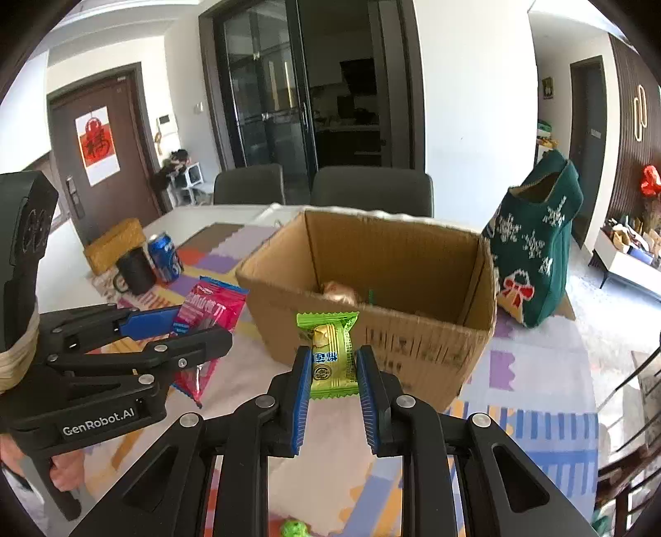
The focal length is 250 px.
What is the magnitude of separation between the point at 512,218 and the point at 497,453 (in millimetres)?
312

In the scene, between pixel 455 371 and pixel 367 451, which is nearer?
pixel 455 371

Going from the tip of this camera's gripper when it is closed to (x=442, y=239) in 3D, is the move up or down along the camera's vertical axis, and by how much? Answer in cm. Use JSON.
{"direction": "up", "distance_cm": 8.6}

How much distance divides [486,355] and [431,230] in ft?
0.599

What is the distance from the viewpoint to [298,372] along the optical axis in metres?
0.091

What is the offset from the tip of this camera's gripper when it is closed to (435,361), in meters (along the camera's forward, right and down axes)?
(0.050, 0.077, 0.023)

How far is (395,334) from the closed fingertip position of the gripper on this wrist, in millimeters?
66

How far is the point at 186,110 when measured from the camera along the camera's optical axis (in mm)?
1505

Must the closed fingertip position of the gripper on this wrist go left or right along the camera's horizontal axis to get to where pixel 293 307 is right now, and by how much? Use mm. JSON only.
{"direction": "left", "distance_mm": 36}

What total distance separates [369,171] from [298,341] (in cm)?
58.5

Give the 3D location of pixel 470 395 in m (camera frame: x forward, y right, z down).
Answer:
(0.249, 0.161, 0.131)

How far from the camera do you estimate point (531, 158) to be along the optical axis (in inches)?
34.18

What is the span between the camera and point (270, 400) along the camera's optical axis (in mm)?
75

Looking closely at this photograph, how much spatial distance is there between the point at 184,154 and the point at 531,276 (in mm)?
2406

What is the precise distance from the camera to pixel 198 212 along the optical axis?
89.4cm

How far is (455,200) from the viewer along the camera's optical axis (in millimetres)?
1216

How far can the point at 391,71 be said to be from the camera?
1.039 meters

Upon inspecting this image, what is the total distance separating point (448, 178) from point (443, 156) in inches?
4.70

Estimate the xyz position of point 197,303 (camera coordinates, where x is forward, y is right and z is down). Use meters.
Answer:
(0.142, -0.085, 0.012)

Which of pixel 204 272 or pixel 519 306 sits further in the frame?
pixel 204 272

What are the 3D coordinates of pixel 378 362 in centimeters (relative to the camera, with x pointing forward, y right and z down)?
(21.2, 3.9, 6.7)

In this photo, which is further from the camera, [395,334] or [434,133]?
[434,133]

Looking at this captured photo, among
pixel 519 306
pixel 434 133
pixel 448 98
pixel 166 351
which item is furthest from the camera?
pixel 434 133

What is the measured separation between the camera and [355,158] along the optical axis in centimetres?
312.5

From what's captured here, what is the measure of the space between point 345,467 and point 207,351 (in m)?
0.190

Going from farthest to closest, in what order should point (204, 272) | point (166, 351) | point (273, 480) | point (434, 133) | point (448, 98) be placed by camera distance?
point (434, 133) > point (448, 98) > point (204, 272) > point (273, 480) > point (166, 351)

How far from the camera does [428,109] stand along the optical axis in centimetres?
96.8
